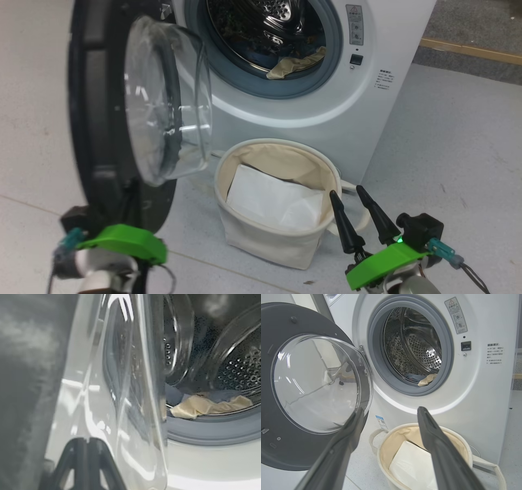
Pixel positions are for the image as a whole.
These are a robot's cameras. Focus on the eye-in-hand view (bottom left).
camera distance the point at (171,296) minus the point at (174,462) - 19.3 centimeters.
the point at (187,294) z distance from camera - 76.5 centimeters.
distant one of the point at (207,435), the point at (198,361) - The point at (198,361).
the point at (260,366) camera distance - 79.8 centimeters.
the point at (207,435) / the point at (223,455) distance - 4.1 centimeters.
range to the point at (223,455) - 53.9 centimeters.
